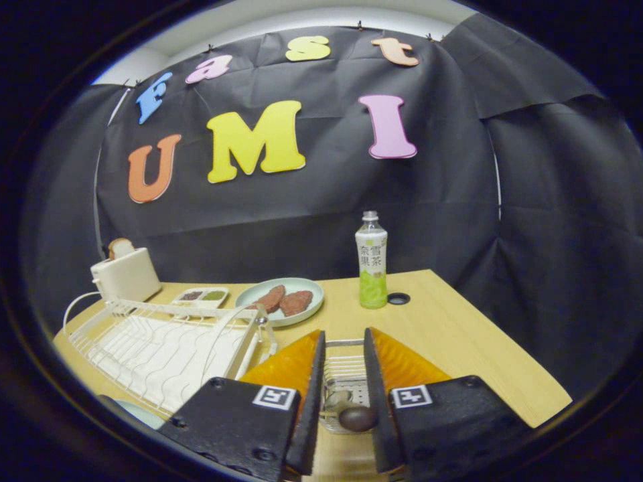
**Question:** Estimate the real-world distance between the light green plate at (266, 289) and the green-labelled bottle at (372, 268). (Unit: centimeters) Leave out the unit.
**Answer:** 29.1

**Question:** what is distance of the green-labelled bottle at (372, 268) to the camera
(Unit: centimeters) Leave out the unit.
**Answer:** 37.1

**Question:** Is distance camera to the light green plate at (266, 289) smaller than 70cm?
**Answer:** yes

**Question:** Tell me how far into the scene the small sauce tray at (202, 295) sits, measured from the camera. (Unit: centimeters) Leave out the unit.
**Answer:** 52.2

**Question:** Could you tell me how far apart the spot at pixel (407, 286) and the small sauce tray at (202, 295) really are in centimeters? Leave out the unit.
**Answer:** 54.4

